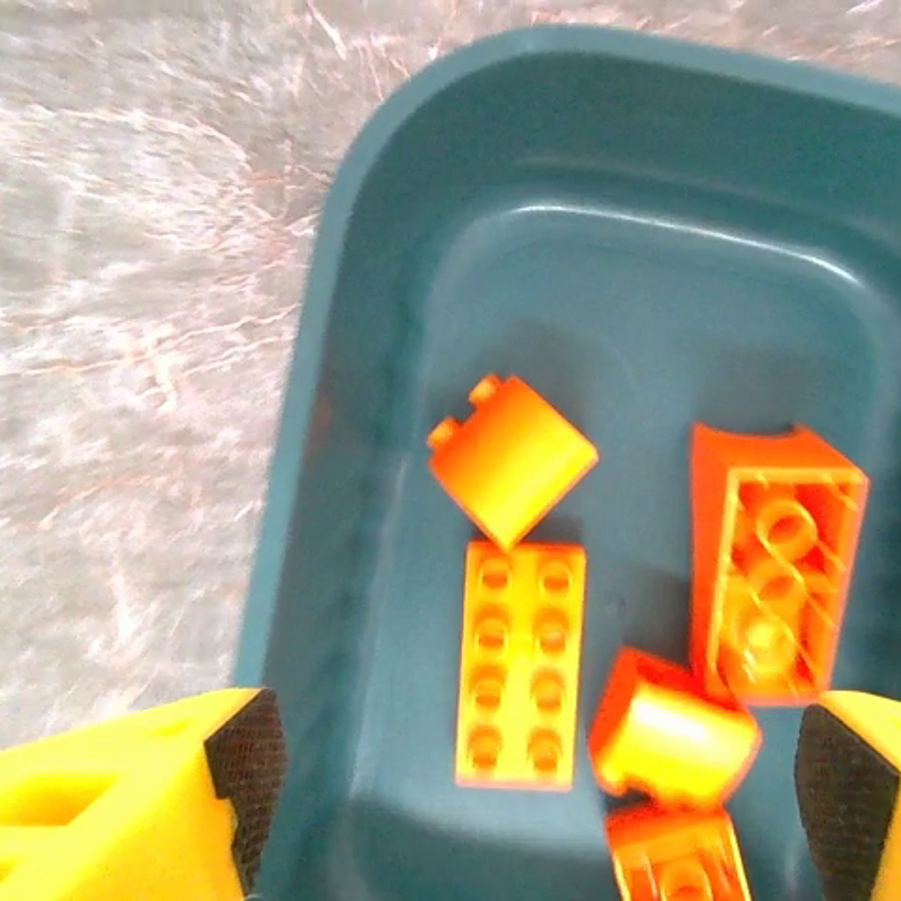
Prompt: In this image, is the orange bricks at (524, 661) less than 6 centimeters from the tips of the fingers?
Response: No

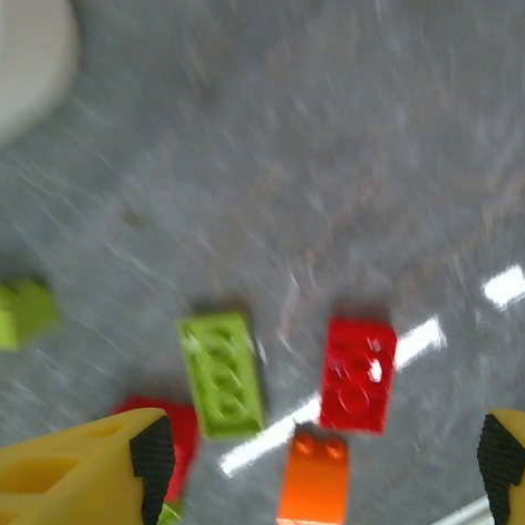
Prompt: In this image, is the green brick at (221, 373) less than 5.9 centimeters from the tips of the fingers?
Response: No

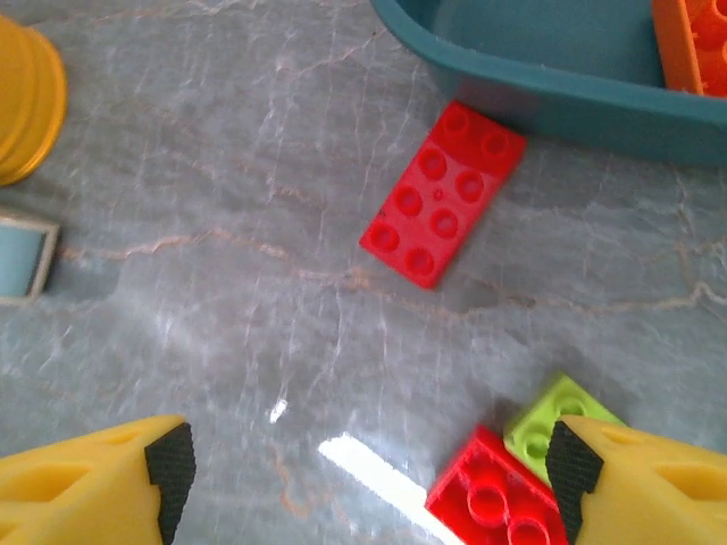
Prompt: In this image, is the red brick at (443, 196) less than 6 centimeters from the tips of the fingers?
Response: No

